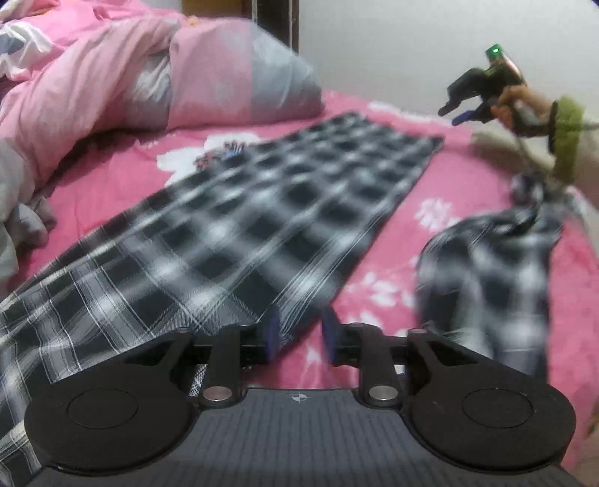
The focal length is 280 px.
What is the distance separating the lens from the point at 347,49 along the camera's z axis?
54.34 inches

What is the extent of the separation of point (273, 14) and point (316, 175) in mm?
2263

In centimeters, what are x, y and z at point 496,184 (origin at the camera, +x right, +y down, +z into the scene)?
(29.7, -9.4, 34.2)

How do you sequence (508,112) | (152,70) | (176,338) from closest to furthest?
(176,338) → (508,112) → (152,70)

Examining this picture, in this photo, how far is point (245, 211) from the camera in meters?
0.271

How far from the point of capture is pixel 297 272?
198mm

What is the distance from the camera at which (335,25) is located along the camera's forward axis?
1334 mm

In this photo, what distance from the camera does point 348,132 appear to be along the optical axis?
18.66 inches

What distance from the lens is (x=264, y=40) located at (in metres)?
0.447

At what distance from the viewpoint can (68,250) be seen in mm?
219

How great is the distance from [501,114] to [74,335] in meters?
0.579

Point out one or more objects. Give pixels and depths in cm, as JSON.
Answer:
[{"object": "bed", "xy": [399, 250], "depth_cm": 22.6}, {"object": "pillow", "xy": [240, 79], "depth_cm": 44.8}]

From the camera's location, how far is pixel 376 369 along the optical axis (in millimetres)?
71

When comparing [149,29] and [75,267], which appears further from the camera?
[149,29]

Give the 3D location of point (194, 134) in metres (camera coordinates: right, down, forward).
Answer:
(-0.199, -0.210, 0.469)

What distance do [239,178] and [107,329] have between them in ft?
0.751

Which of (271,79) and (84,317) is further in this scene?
(271,79)

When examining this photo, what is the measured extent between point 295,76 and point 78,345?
535 millimetres
